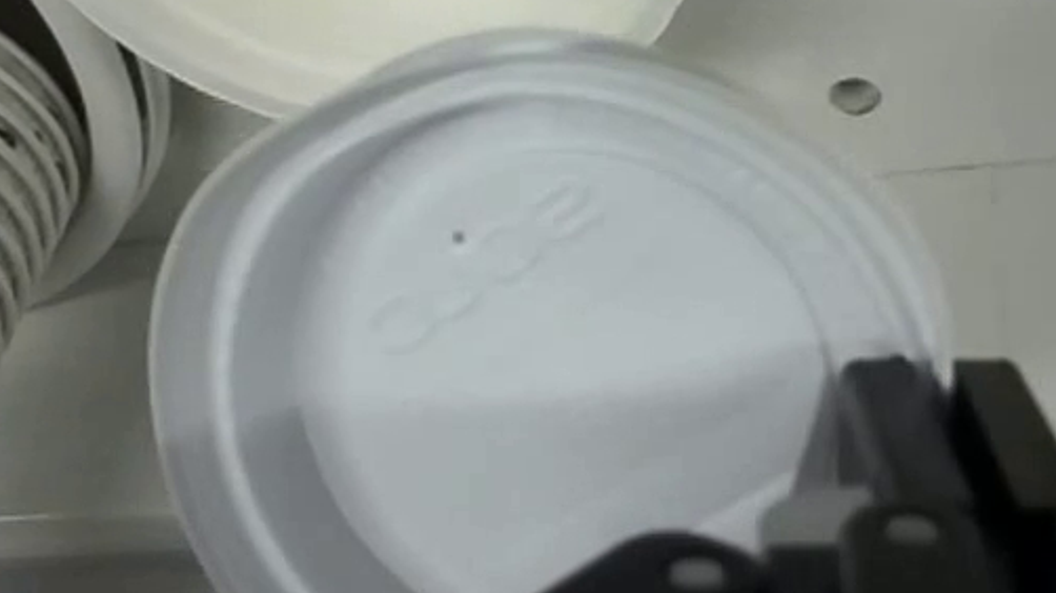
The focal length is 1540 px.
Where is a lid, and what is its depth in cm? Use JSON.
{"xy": [529, 278], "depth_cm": 19.4}
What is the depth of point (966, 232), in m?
0.432
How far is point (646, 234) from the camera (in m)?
0.190
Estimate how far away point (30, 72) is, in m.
0.400
